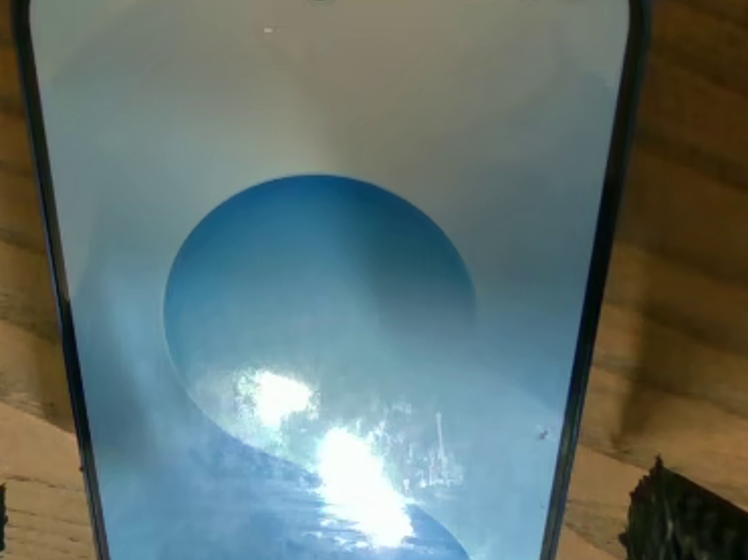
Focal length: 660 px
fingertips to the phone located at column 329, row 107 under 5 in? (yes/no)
Yes.
